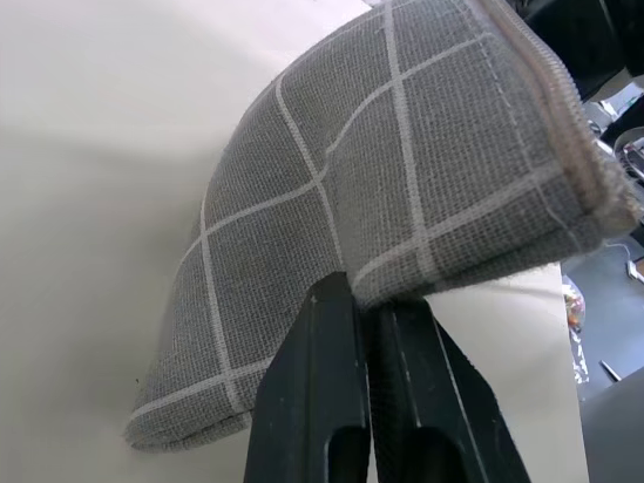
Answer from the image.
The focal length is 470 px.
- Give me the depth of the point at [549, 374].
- About 26.8cm
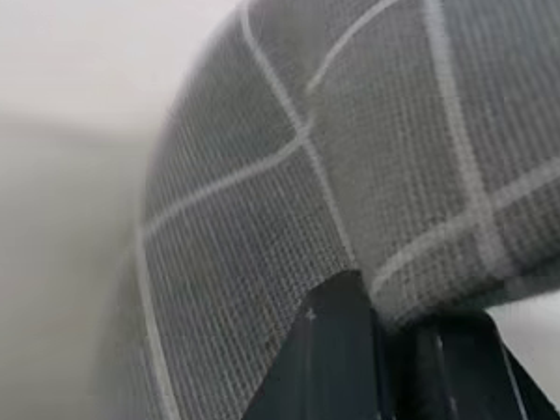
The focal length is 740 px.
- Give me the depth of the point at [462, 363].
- About 6.8cm
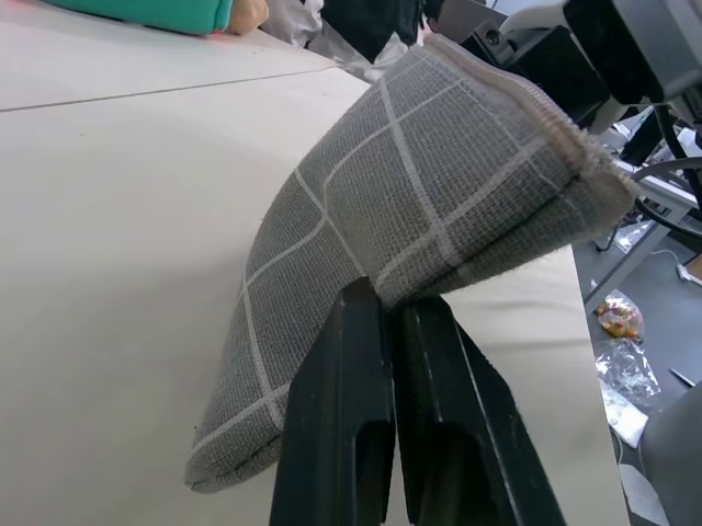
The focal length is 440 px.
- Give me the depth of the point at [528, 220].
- About 7.0cm
